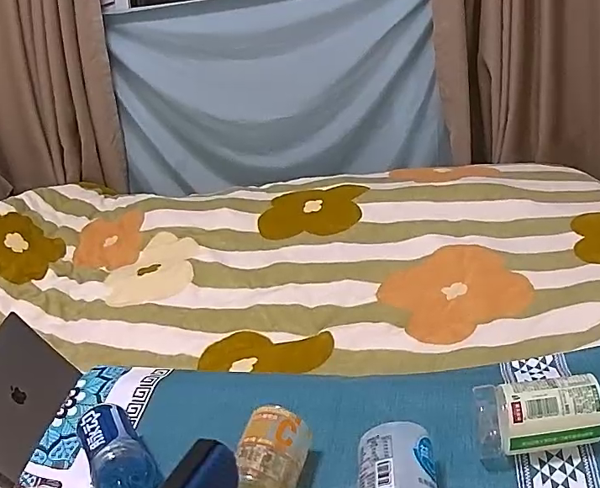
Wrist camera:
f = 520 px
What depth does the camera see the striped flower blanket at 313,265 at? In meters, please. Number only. 1.073
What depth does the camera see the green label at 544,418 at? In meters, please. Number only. 0.358
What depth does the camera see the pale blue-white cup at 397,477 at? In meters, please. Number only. 0.339
